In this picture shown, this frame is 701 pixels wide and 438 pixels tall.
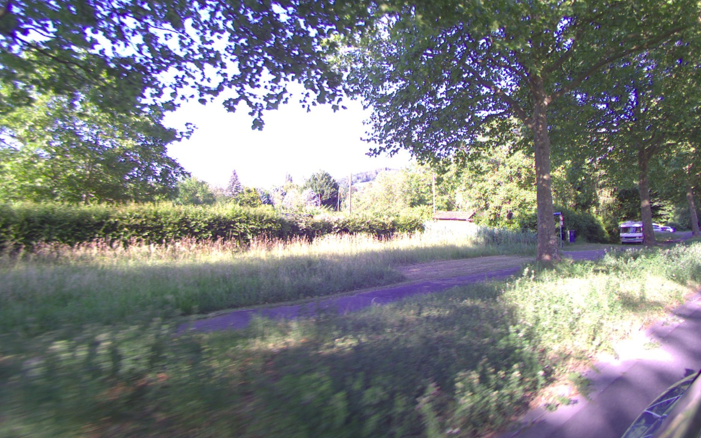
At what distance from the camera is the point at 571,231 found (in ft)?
120

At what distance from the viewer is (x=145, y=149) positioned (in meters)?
20.1

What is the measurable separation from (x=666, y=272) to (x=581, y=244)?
1176 inches

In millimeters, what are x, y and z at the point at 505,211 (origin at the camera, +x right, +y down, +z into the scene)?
(15080, -657, 37586)

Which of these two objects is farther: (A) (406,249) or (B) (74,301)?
(A) (406,249)

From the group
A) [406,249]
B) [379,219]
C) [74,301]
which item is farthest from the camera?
[379,219]

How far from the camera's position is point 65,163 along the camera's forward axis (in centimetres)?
1739

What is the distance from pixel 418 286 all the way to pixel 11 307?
11.9 m

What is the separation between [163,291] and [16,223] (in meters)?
7.27

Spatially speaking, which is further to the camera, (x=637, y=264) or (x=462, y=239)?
(x=462, y=239)

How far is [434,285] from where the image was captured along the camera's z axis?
14623 mm

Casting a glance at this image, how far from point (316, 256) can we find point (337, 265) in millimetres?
2789

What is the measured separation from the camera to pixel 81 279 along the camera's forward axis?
1158 centimetres

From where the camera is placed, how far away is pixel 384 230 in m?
30.7

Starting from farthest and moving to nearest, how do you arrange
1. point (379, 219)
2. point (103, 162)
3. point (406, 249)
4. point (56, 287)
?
point (379, 219), point (406, 249), point (103, 162), point (56, 287)

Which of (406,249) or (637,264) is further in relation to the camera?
(406,249)

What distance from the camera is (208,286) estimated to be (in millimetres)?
12367

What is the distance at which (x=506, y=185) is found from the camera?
123 feet

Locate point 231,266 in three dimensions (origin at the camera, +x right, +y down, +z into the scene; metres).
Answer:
(-4.66, 1.80, 15.03)

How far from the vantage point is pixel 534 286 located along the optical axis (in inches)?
298

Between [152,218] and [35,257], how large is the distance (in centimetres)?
447

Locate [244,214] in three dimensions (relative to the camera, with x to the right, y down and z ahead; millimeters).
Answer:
(-5584, -215, 20215)

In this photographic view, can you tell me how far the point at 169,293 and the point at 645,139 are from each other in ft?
92.4
